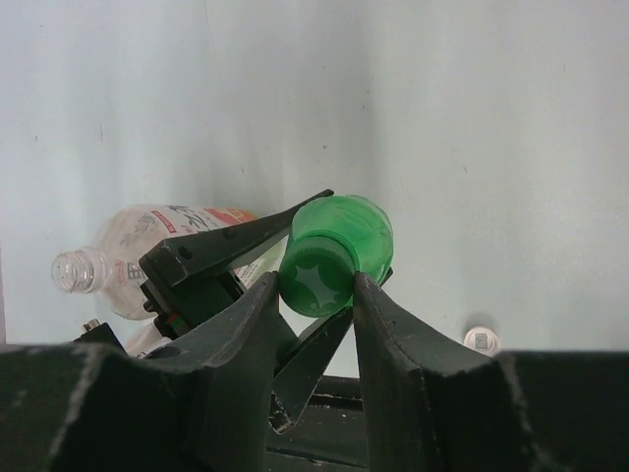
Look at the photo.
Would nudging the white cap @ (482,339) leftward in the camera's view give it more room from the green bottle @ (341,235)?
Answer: no
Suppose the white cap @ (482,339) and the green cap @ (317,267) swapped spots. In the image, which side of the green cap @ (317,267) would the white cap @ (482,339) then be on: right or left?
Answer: left
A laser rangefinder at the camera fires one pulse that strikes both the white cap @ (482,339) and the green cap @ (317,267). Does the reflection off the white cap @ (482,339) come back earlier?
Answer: no
